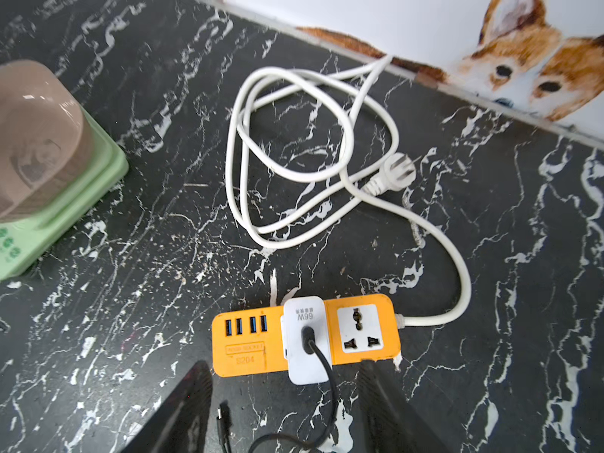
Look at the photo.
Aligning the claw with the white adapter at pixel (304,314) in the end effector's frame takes 1.2 cm to the right and 3.5 cm down.
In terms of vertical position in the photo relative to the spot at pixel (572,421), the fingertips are further up.
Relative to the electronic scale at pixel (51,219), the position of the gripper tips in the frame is lower.
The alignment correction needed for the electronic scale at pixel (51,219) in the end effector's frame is 24.9 cm to the left and 2.3 cm down.
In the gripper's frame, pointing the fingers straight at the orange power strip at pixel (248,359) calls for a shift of 3.3 cm to the left and 10.1 cm down.
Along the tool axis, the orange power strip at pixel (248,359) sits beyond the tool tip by 8.4 cm.
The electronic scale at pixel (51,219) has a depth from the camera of 26.7 cm.
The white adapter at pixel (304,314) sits 7.6 cm from the gripper's fingertips.
